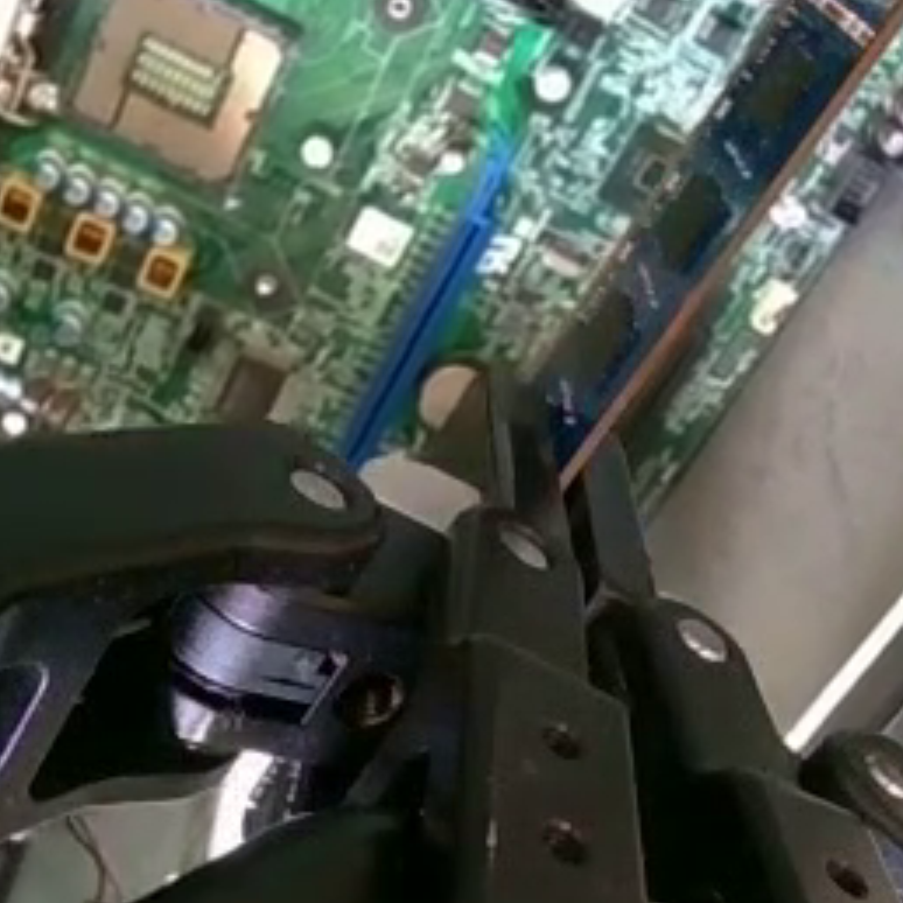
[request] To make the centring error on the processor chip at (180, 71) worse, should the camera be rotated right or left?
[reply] right
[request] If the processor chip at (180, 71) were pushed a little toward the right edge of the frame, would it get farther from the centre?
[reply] no
